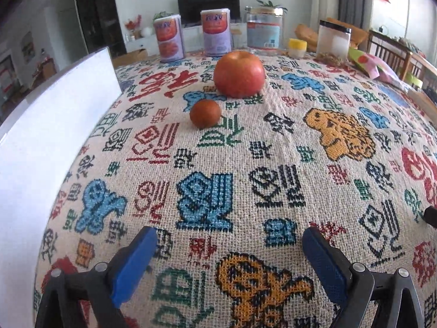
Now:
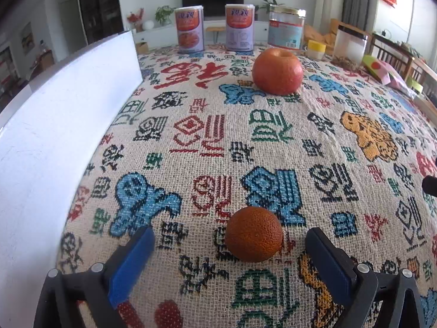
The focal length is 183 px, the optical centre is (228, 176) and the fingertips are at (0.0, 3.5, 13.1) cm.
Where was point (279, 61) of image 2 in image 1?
[235, 64]
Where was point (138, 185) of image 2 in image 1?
[99, 189]
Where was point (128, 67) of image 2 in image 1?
[103, 83]
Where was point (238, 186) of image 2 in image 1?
[173, 190]
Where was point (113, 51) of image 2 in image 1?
[91, 70]
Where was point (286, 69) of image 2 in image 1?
[242, 71]
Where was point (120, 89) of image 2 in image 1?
[96, 105]
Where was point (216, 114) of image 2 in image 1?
[172, 122]
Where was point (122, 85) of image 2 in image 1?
[98, 101]
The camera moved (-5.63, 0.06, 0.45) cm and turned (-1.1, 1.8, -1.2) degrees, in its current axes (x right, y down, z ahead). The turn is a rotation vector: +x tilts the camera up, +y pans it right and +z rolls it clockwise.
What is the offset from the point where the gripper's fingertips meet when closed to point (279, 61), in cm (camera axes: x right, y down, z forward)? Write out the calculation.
Match in image 1: (235, 64)
Lens distortion: too large to triangulate
Depth ≈ 18.3 cm
Right of the camera ≈ 6.1 cm
Down from the camera ≈ -13.8 cm
From the fingertips = (right, down, depth) - fingertips = (6.1, -13.8, 18.3) - (0.0, 3.5, 13.1) = (6.1, -17.3, 5.2) cm
If I closed now, would that point be between the fingertips? no
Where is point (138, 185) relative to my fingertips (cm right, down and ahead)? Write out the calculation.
Match in image 1: (99, 189)
Lens distortion: too large to triangulate
Depth ≈ 13.8 cm
Right of the camera ≈ -7.5 cm
Down from the camera ≈ 0.7 cm
From the fingertips = (right, down, depth) - fingertips = (-7.5, 0.7, 13.8) - (0.0, 3.5, 13.1) = (-7.5, -2.8, 0.7) cm
If I closed now, would that point be between the fingertips? no
